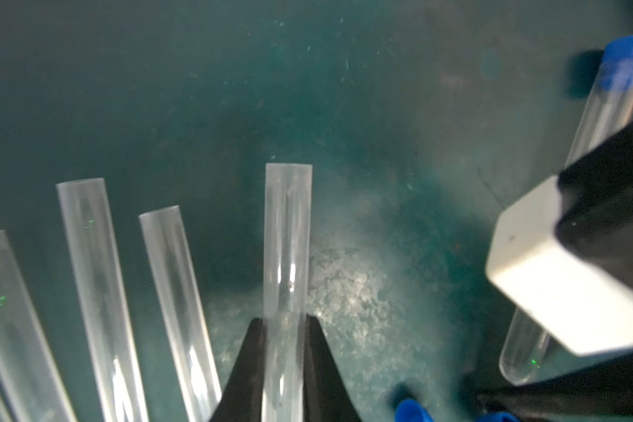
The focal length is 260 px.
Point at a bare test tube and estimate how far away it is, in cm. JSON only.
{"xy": [164, 232], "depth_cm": 11.4}
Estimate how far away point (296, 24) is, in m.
0.11
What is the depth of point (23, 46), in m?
0.10
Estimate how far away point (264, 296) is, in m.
0.12
